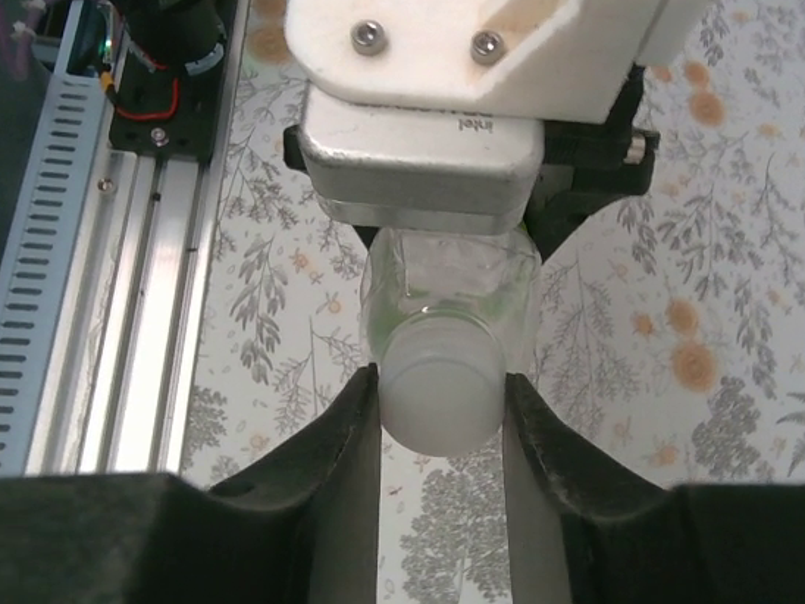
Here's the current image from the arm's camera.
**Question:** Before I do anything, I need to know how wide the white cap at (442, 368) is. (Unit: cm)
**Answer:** 3.0

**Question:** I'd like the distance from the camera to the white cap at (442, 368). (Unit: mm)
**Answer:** 138

